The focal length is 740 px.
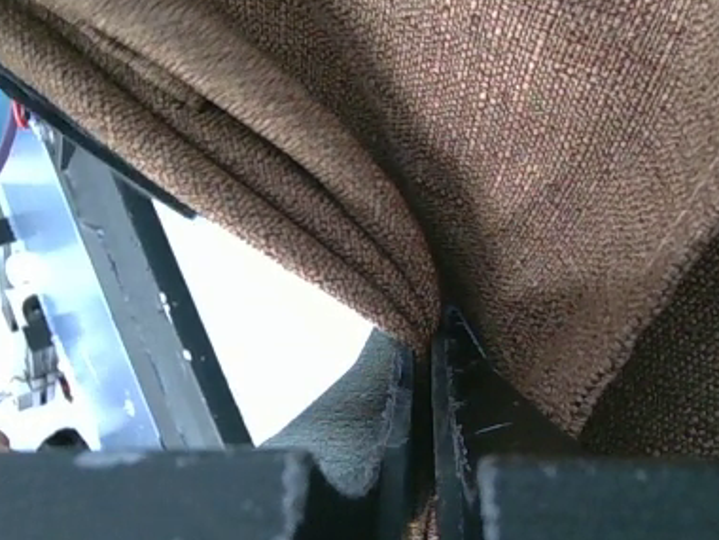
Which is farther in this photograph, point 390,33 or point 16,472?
point 390,33

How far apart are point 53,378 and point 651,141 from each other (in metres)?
0.89

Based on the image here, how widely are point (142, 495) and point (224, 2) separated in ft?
0.35

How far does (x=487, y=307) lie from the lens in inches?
5.19

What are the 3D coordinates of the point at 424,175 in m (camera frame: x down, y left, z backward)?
(-0.017, -0.012, -0.132)

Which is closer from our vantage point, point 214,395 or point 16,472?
point 16,472

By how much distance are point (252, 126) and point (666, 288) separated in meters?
0.07

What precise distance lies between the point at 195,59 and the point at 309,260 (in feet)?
0.12

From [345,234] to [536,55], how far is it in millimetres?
44

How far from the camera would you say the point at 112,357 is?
510mm

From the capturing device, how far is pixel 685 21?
0.09 meters

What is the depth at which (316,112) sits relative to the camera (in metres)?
0.13

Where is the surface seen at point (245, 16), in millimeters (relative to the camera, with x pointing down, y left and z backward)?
(-44, 20, -129)

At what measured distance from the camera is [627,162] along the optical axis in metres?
0.10

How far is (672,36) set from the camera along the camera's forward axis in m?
0.09

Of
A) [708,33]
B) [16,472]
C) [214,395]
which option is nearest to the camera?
[16,472]

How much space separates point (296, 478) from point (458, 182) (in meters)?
0.10

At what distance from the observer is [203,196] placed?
12.6 centimetres

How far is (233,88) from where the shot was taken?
123mm

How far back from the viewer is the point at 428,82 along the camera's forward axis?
0.12 m

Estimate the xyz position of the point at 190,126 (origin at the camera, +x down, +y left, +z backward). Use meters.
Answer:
(-0.024, 0.028, -0.127)

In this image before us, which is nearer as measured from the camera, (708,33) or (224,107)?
(708,33)

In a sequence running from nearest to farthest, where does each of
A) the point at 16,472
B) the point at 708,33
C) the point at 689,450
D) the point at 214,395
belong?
the point at 16,472
the point at 708,33
the point at 689,450
the point at 214,395
